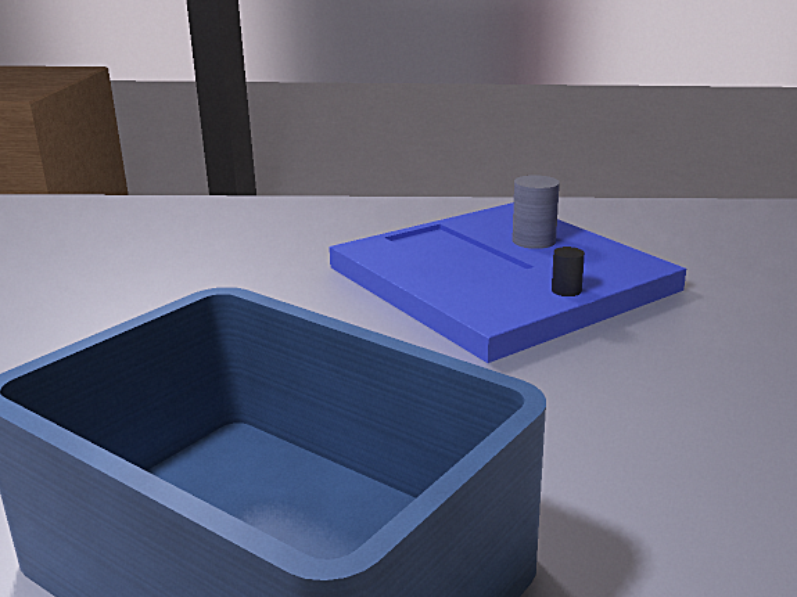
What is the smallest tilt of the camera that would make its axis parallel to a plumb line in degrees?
66°.

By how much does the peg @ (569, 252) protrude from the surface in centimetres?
2.4 cm.

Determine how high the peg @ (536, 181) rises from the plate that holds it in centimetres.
4.2 cm.

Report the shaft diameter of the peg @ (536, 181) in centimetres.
3.0 cm.

